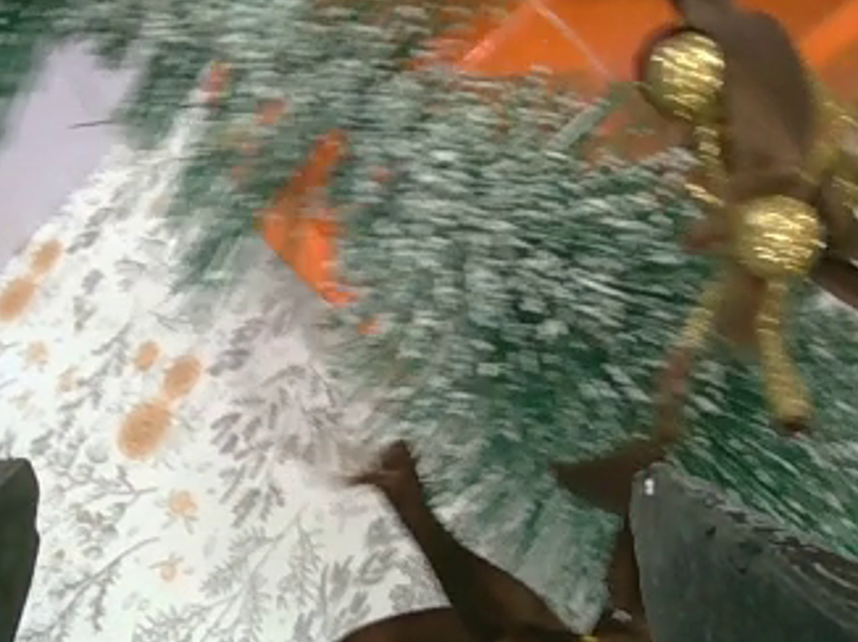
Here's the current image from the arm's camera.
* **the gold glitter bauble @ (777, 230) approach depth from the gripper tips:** 2.6cm.
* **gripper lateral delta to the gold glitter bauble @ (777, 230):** Right 6.5cm.
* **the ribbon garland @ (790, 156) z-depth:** 15.9cm.
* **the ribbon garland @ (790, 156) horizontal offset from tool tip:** Right 7.2cm.
